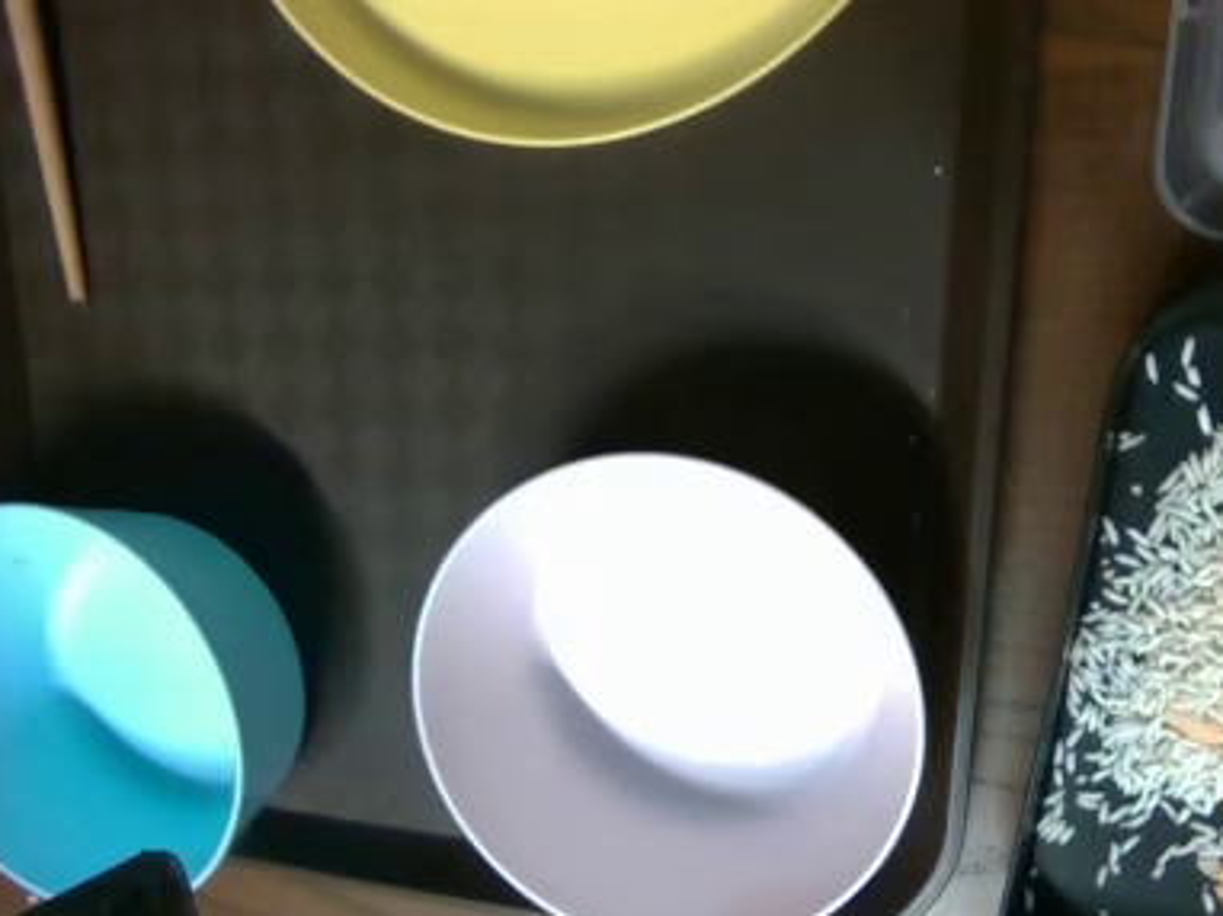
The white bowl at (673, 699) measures 11.9 cm across.
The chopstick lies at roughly 29.3 cm from the camera.
